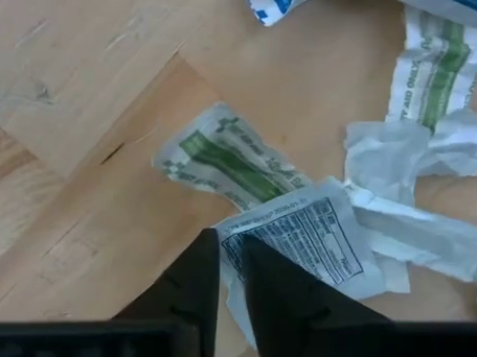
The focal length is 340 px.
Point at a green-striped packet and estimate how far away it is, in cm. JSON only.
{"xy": [445, 56], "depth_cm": 7.3}
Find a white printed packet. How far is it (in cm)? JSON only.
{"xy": [303, 223], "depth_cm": 8.8}
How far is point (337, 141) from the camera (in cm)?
8.1
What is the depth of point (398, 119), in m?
0.08
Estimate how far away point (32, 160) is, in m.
0.09
